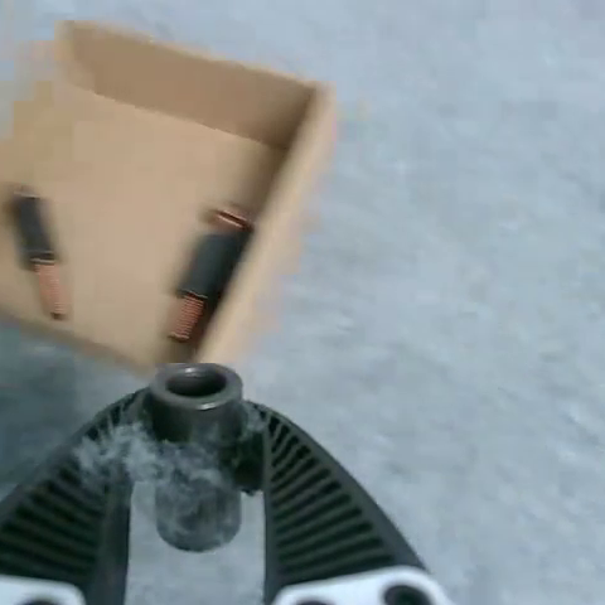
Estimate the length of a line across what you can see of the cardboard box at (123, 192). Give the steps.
True size ~ 15.4 cm
Edges: (68, 340), (178, 49)
Size in the image = sqrt((178 - 68)**2 + (340 - 49)**2) = 311 px
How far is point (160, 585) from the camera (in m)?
0.227
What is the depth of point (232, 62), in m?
0.276
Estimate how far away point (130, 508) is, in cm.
10.5
